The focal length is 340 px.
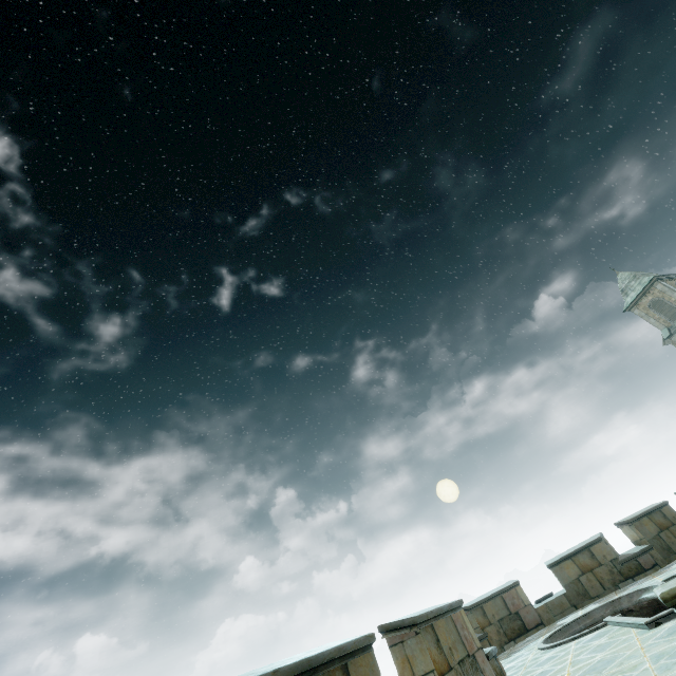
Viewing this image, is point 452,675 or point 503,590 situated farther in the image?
point 503,590

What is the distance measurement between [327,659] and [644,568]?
13.8 m

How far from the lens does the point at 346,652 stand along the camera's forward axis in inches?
141

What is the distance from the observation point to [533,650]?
29.5ft

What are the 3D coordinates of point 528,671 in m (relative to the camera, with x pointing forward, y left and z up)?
(7.08, -3.99, -6.98)

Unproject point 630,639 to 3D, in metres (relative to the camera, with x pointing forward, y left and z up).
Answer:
(5.62, -4.86, -5.02)

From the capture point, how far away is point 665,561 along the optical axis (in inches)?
447

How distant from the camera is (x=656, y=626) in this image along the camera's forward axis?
5.52 meters

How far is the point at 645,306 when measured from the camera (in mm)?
45406

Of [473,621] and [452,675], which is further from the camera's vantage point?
[473,621]

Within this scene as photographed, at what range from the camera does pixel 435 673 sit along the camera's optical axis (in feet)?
15.3

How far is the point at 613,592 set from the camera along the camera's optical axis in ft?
38.2

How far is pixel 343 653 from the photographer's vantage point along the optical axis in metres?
3.55

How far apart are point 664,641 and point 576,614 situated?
28.8 feet

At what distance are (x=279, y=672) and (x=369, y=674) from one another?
1.47 m

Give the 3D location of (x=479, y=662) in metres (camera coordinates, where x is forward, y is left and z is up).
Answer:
(5.74, -2.39, -5.51)

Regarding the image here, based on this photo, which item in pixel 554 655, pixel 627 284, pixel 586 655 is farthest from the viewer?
pixel 627 284

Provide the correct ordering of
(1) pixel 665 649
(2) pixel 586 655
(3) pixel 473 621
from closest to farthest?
(1) pixel 665 649 → (2) pixel 586 655 → (3) pixel 473 621

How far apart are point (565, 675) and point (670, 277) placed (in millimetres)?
57977

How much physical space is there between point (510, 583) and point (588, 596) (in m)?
2.48

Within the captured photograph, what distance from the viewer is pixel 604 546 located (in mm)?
12133

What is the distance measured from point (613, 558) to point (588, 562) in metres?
0.80

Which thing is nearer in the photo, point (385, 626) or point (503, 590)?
point (385, 626)
